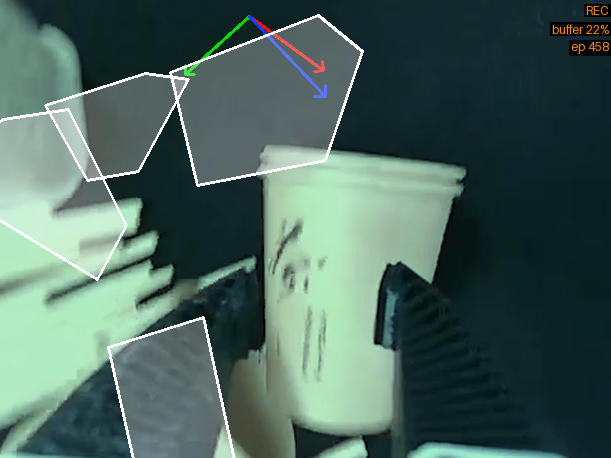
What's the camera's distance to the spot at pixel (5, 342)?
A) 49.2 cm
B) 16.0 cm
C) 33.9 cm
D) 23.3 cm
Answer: D)
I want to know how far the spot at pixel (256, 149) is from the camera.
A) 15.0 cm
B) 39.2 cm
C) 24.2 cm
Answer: C)
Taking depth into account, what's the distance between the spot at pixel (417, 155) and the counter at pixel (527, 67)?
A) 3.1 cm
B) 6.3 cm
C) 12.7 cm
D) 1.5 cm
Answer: B)
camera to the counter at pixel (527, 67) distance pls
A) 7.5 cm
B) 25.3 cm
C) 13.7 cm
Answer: B)
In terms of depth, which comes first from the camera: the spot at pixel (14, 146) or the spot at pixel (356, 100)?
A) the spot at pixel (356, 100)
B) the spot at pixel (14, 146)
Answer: B)
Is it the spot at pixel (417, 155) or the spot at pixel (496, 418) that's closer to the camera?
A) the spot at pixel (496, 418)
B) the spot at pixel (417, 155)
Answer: A)
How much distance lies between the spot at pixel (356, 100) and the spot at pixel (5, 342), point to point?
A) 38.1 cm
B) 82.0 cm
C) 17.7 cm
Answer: C)
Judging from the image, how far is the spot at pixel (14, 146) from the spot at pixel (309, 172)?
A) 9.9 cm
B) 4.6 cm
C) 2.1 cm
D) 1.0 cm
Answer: A)
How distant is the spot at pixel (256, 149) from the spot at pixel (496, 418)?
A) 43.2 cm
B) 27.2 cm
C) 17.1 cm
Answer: C)
